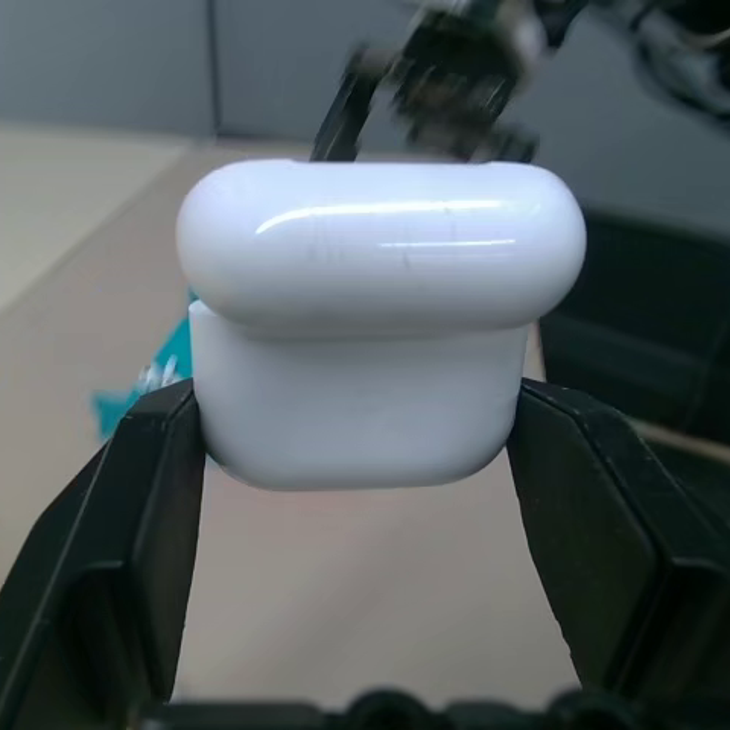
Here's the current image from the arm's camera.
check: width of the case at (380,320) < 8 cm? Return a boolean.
true
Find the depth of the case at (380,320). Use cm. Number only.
7.4
